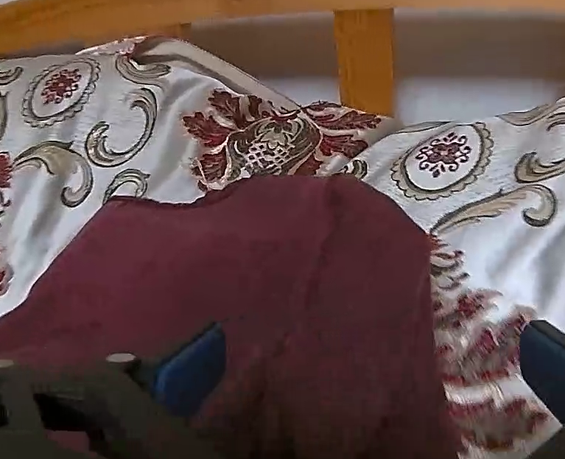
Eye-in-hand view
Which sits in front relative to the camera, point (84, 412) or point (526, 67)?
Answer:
point (84, 412)
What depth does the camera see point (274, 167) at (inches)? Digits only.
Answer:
15.8
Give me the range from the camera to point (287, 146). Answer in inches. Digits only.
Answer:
16.0
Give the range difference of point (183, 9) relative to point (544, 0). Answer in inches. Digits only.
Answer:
4.2
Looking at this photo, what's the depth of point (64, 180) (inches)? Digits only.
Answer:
15.4
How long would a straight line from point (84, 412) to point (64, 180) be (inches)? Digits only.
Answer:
13.7
